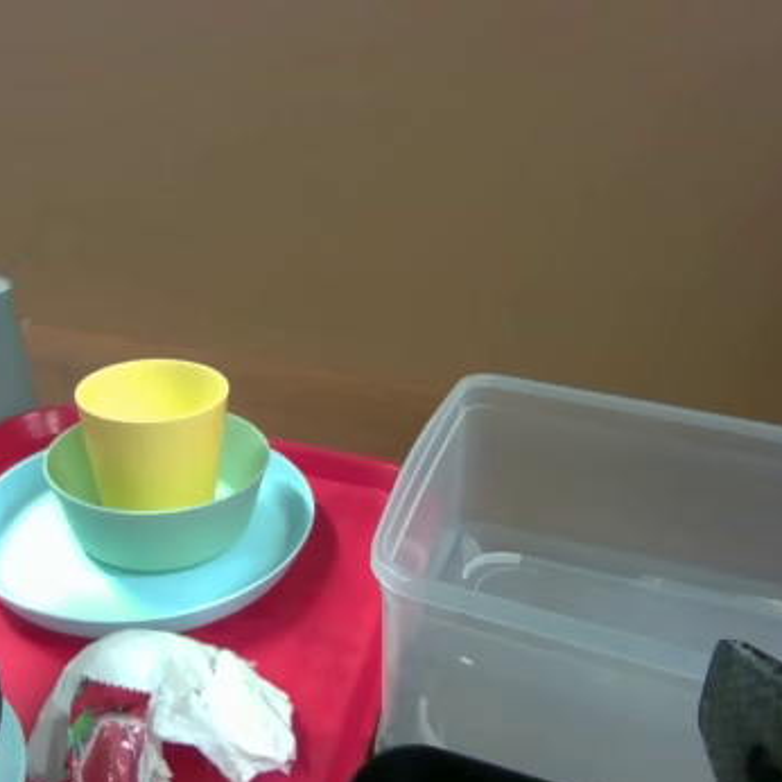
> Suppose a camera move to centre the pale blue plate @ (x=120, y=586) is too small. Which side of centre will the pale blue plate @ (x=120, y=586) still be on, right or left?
left
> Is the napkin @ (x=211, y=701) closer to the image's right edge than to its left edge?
no
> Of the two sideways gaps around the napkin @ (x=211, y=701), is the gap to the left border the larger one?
no
